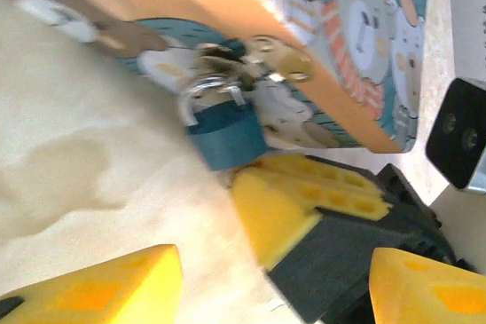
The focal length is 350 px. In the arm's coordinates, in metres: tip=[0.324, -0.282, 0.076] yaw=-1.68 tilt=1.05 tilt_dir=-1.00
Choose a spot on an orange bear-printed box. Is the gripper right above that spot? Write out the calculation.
Orange bear-printed box: pixel (323, 0)
Spot straight below the gripper: (146, 239)
Offset right in the picture ~ -0.001 m
Offset up in the picture ~ 0.069 m
Picture right, in the arm's axes = (cos(yaw), sin(yaw)) = (cos(-1.68), sin(-1.68)) = (-0.109, -0.994)
Picture up, in the arm's axes = (-sin(yaw), cos(yaw)) = (0.994, -0.109)
Move = offset right * picture right + offset up * picture up = -0.001 * (-0.109, -0.994) + 0.069 * (0.994, -0.109) = (0.069, -0.007) m
Target = tip + move = (0.324, -0.282) + (0.069, -0.007) = (0.393, -0.289) m
Length of the move = sqrt(0.069**2 + (-0.007)**2) = 0.069 m
Lined up (within 0.02 m)? 0.069 >= 0.02, so no
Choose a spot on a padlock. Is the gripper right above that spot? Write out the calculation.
Padlock: pixel (226, 130)
Spot straight below the gripper: (146, 239)
Offset right in the picture ~ 0.006 m
Offset up in the picture ~ 0.039 m
Picture right, in the arm's axes = (cos(yaw), sin(yaw)) = (cos(-1.68), sin(-1.68)) = (-0.109, -0.994)
Picture up, in the arm's axes = (-sin(yaw), cos(yaw)) = (0.994, -0.109)
Move = offset right * picture right + offset up * picture up = 0.006 * (-0.109, -0.994) + 0.039 * (0.994, -0.109) = (0.038, -0.010) m
Target = tip + move = (0.324, -0.282) + (0.038, -0.010) = (0.362, -0.292) m
Length of the move = sqrt(0.038**2 + (-0.010)**2) = 0.039 m
Lined up (within 0.02 m)? 0.039 >= 0.02, so no
